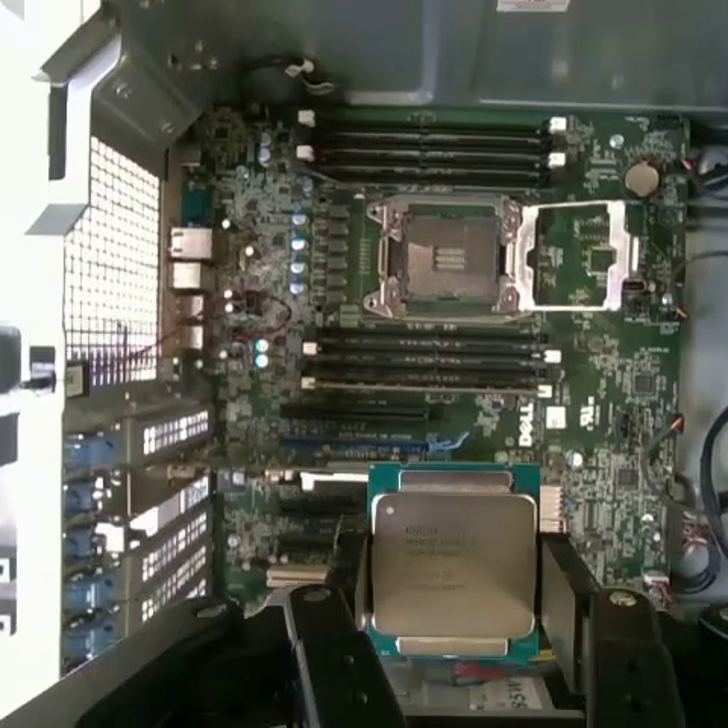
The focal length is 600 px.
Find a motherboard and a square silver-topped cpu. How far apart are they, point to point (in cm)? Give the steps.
Motherboard: at (442, 287), depth ≈ 36.6 cm
Square silver-topped cpu: at (452, 572), depth ≈ 15.8 cm
Gap across the image ≈ 10.4 cm
Depth gap = 36.6 − 15.8 = 20.8 cm
Straight-line distance = √(gap across the image² + depth gap²) = √(10.4² + 20.8²) = 23.3 cm
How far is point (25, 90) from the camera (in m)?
0.232
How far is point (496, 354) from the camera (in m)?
0.367
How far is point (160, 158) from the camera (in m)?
0.325
